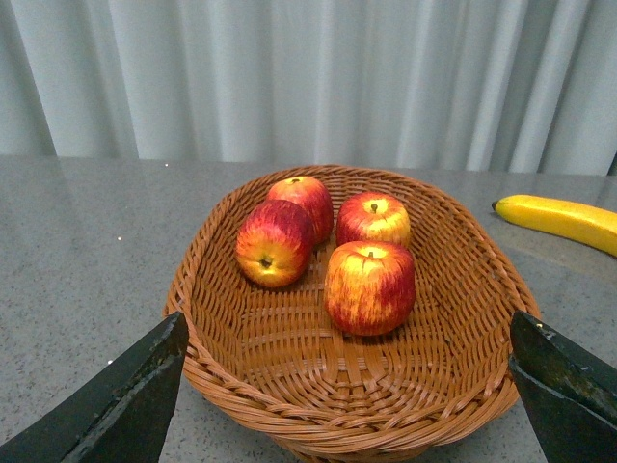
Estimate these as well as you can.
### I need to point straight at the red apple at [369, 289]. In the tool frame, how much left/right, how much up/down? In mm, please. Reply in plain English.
The alignment correction needed for the red apple at [369, 289] in the gripper's own frame is 32 mm right and 89 mm down.

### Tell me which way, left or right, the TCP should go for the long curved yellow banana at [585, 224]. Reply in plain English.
To center on the long curved yellow banana at [585, 224], the arm must translate right.

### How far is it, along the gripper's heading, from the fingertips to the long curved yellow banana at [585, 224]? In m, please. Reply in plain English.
In the gripper's forward direction, the gap from the tips to the long curved yellow banana at [585, 224] measures 0.300 m.

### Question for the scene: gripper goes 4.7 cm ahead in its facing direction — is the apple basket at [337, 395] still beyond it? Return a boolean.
true

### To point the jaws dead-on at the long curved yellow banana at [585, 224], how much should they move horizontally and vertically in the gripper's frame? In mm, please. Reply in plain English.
The alignment correction needed for the long curved yellow banana at [585, 224] in the end effector's frame is 303 mm right and 132 mm down.

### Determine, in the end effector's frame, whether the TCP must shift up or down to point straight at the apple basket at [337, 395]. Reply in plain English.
In the gripper's own frame, the vertical direction toward the apple basket at [337, 395] is down.

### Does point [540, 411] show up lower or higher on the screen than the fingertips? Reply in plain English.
In the photo, point [540, 411] appears lower than the fingertips.

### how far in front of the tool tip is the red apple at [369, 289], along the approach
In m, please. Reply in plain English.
In the pointing direction, the distance still to close between the jaws and the red apple at [369, 289] is 0.127 m.

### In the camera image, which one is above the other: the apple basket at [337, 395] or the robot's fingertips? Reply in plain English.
In the camera image, the robot's fingertips are above the apple basket at [337, 395].

